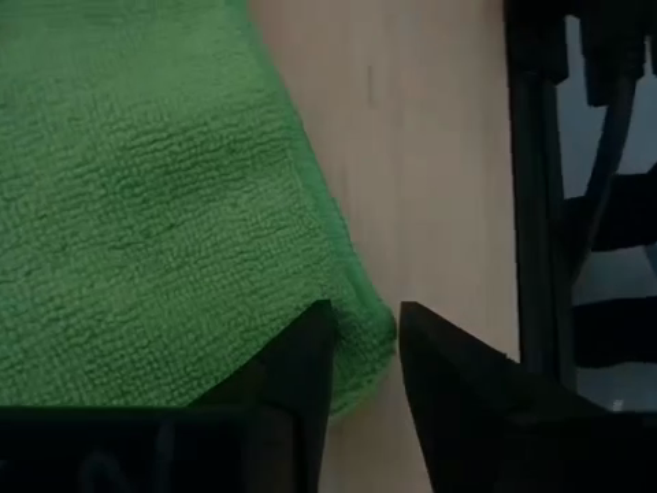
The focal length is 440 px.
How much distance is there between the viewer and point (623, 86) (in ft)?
0.41

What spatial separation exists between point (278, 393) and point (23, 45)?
0.09 m

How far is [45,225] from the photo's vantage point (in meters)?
0.09

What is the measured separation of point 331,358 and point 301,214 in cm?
3.5

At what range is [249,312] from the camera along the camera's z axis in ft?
0.33

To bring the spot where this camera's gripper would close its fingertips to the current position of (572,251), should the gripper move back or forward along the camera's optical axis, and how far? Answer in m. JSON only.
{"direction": "forward", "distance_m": 0.025}

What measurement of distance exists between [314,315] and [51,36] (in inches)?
3.30

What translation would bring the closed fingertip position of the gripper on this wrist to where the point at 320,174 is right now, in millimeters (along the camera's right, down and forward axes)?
(-13, -38, 1)

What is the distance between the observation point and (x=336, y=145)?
0.12 m

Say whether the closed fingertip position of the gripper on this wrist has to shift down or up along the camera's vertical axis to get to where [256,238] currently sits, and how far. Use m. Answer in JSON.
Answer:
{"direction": "up", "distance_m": 0.022}

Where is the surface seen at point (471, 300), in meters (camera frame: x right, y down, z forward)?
(0.039, 0.015, 0.120)

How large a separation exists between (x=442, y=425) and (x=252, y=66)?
9.0cm

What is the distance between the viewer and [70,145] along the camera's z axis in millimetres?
93

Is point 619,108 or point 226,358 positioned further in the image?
point 619,108

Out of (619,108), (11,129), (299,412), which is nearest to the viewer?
(299,412)

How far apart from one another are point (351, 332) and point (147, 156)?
6.1cm

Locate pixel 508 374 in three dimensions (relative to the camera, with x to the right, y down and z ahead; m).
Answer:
(0.028, 0.020, 0.069)

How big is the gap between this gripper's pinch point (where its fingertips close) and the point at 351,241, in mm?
22

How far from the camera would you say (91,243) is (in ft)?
0.30

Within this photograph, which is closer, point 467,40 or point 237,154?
point 237,154

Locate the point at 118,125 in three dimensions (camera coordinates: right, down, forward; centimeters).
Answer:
(-4.5, -2.6, 9.6)

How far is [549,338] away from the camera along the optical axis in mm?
126

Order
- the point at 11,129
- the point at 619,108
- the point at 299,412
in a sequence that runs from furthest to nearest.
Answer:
the point at 619,108 → the point at 11,129 → the point at 299,412

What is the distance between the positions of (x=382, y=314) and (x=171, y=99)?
7.0cm

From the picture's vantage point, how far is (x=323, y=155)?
0.374 feet

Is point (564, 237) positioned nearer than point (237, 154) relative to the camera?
No

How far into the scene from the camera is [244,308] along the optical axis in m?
0.10
